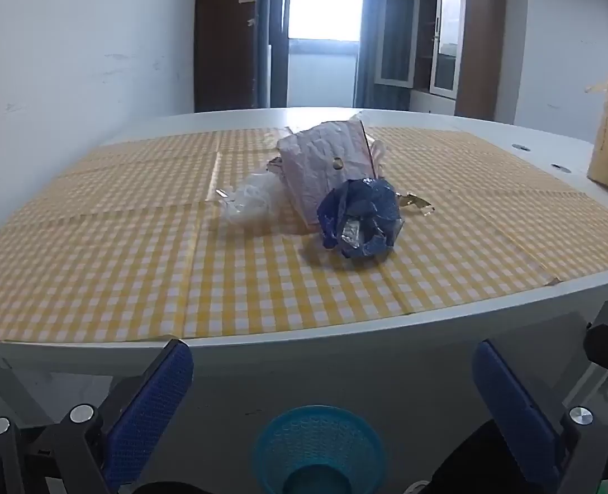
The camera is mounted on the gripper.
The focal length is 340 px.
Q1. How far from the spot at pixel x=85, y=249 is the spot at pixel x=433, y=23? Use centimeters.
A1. 335.6 cm

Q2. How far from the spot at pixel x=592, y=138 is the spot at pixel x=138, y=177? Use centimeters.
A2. 346.2 cm

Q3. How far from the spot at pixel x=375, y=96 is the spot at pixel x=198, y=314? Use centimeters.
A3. 350.0 cm

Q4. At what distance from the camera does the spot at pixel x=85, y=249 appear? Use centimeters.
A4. 35.9 cm

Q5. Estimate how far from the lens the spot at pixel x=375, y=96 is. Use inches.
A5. 128.8 in

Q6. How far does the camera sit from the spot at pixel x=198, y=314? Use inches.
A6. 10.9 in

